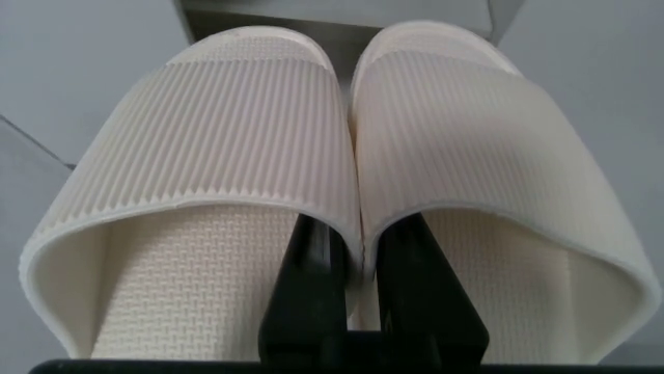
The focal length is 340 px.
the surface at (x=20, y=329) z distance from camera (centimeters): 51.5
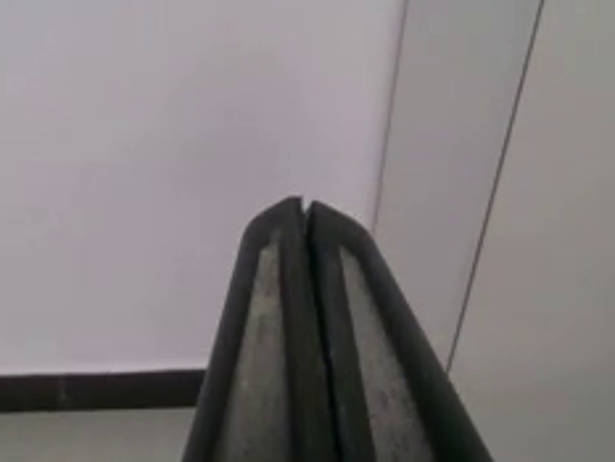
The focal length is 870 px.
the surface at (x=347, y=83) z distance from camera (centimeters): 93.3
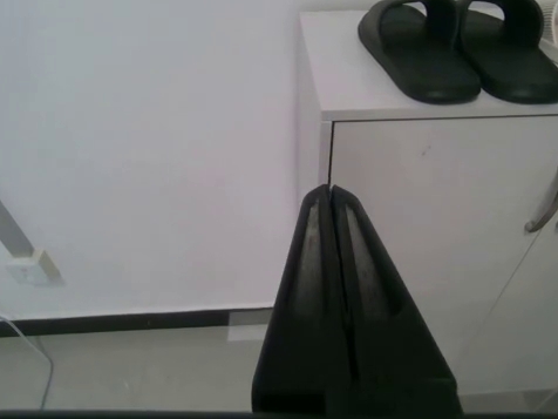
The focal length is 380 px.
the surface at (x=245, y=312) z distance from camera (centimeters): 103.6
